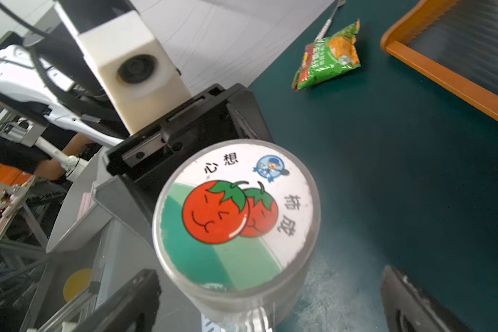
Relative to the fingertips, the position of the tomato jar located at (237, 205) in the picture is higher.
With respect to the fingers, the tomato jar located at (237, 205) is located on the left.
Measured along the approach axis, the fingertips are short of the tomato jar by 2.0 cm.
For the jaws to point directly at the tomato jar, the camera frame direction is up.
